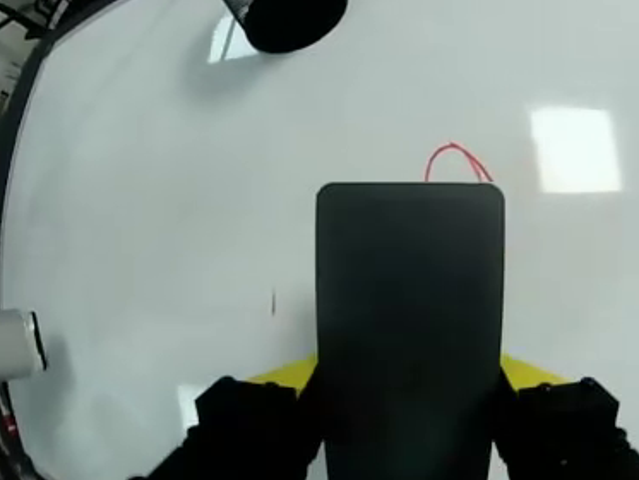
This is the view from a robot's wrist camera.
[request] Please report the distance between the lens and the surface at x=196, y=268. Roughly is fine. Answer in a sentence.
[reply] The estimated depth of the surface at x=196, y=268 from the camera is 23 centimetres.
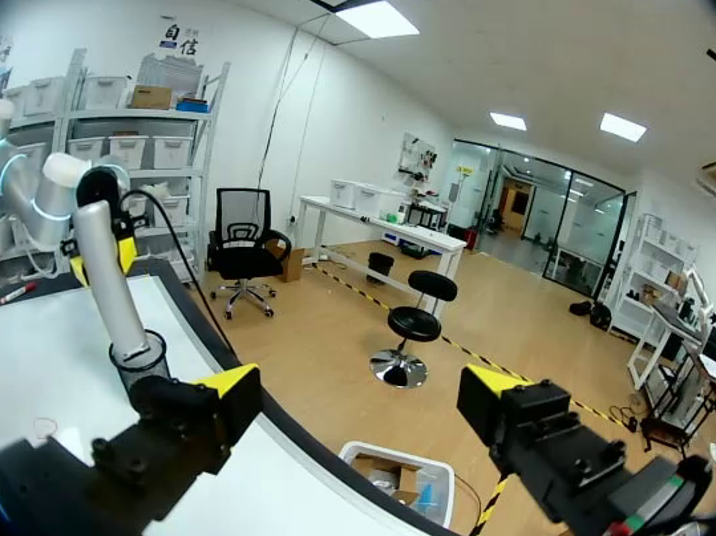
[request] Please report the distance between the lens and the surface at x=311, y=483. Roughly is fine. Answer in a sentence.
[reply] The estimated depth of the surface at x=311, y=483 from the camera is 26 centimetres.
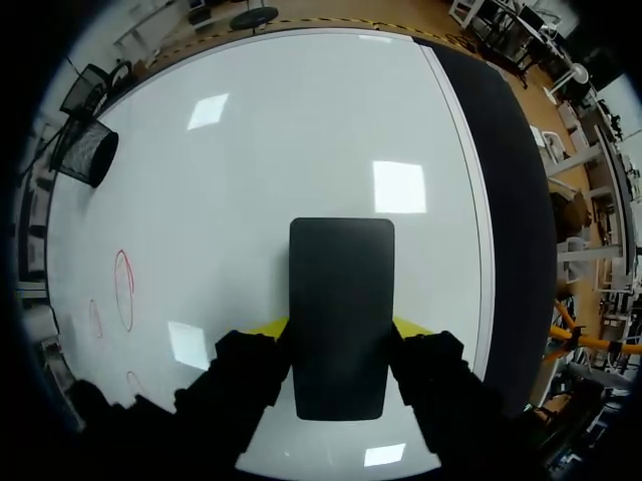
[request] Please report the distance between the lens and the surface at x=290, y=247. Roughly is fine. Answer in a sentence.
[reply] The estimated depth of the surface at x=290, y=247 from the camera is 9 centimetres.
